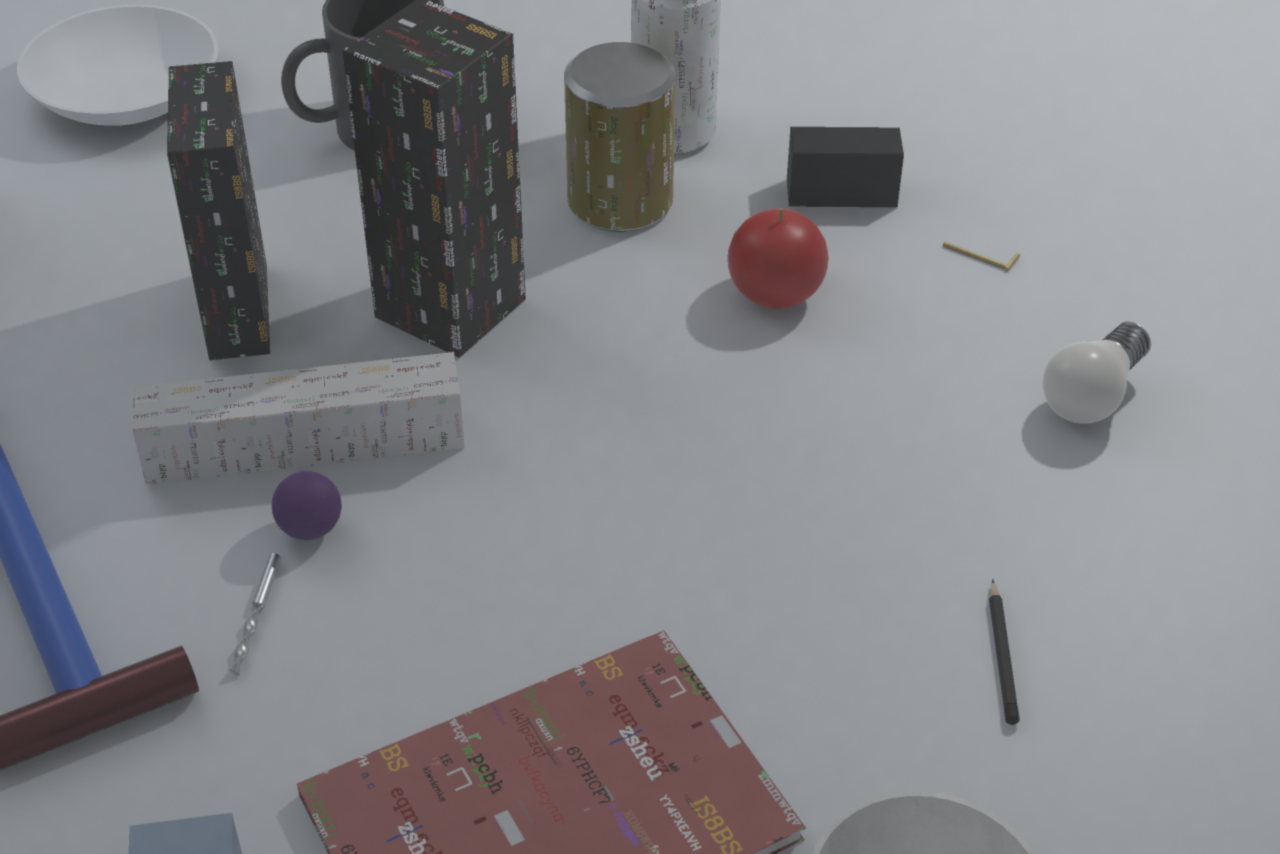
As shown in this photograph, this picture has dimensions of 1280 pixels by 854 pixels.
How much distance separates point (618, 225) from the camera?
50.98 inches

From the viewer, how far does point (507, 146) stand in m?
1.15

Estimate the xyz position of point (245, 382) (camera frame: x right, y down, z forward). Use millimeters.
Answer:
(-234, -26, 1124)

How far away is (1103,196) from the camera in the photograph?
133.6cm

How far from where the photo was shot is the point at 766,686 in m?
1.02

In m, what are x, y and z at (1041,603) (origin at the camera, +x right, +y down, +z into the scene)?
(0.225, 0.099, 1.063)

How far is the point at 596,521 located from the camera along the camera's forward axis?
43.56 inches

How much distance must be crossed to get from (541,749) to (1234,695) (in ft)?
1.22

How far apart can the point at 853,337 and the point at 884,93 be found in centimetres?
28.3

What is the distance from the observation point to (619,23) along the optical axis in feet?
4.91

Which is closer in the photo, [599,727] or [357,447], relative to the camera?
[599,727]

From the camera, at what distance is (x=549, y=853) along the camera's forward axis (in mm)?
930

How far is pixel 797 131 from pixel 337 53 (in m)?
0.32

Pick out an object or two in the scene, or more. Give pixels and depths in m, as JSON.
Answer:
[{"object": "book", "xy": [565, 773], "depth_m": 0.964}, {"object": "pencil", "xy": [1003, 657], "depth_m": 1.025}]

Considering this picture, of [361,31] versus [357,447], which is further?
[361,31]

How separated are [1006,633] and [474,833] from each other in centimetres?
31.4

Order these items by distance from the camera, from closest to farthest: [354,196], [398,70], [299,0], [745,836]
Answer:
[745,836] < [398,70] < [354,196] < [299,0]

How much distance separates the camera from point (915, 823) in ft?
3.04
